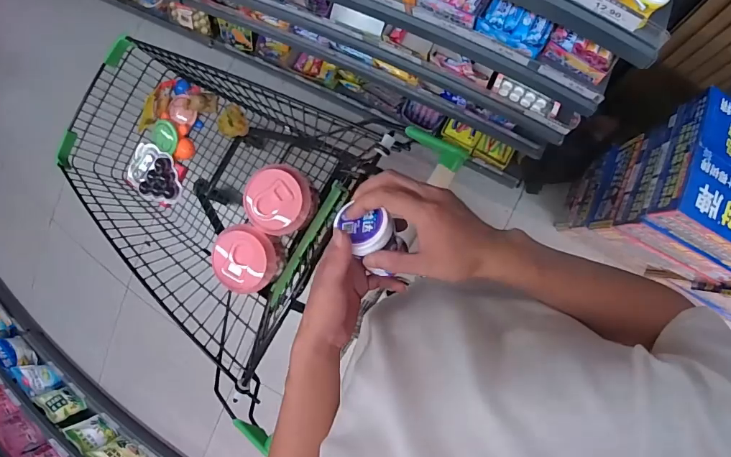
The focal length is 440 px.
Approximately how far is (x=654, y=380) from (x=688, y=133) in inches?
21.18

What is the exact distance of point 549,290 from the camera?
1.232 ft

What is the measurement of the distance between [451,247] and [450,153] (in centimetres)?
22.1

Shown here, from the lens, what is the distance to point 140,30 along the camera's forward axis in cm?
155.3

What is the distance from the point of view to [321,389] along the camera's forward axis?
42.5 cm

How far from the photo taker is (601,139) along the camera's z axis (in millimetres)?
949

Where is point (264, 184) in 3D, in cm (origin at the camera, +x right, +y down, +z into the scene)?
(-22.0, -9.3, 93.9)

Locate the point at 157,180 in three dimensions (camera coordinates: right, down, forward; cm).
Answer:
(-53.5, -11.4, 104.4)

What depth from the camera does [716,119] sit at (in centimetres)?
50.2

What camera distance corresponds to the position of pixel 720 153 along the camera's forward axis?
503mm

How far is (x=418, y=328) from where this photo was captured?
396 millimetres

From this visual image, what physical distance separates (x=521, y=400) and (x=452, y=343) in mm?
105

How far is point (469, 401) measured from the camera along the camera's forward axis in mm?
266

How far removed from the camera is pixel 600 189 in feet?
2.981

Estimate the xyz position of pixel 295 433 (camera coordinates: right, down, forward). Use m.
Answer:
(-0.074, 0.211, 0.417)

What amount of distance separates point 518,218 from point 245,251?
0.911 metres
